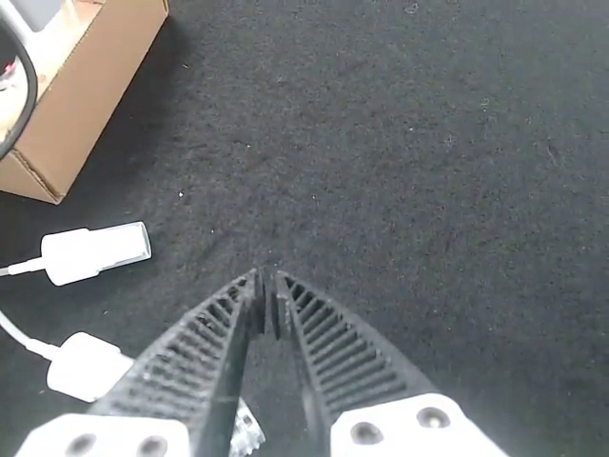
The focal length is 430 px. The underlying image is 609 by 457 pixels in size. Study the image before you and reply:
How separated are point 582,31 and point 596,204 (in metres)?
0.151

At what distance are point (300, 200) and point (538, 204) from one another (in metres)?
0.140

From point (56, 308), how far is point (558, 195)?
0.952ft

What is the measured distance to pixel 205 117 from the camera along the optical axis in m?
0.282

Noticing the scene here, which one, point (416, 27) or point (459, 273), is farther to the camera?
point (416, 27)

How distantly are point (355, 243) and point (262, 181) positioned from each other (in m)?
0.068

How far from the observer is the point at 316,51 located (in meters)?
0.310

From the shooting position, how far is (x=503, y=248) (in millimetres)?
241

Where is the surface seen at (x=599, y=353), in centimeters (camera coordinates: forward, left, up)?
(21.5, -15.2, -6.4)

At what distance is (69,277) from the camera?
22.2cm

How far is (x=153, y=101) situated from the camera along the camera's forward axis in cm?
28.8

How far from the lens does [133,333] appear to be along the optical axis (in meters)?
0.219

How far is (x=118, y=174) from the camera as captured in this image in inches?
10.29

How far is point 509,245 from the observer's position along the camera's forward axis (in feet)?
0.793

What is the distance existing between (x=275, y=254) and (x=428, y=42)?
20.0cm

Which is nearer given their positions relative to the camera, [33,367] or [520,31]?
[33,367]

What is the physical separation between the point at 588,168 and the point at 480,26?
13.4cm

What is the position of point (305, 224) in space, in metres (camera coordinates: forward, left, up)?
(0.247, -0.005, 0.001)

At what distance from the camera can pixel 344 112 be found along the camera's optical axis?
28.5 cm

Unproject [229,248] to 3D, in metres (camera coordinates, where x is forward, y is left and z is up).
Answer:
(0.238, 0.038, -0.013)
